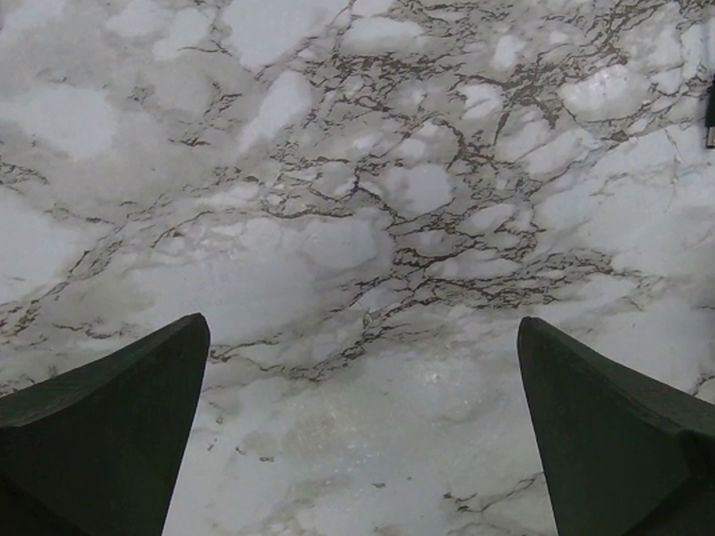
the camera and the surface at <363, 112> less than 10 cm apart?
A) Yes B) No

B

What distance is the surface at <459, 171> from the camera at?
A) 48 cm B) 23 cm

B

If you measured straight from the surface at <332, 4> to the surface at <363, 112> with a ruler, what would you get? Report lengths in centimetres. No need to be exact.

5 cm

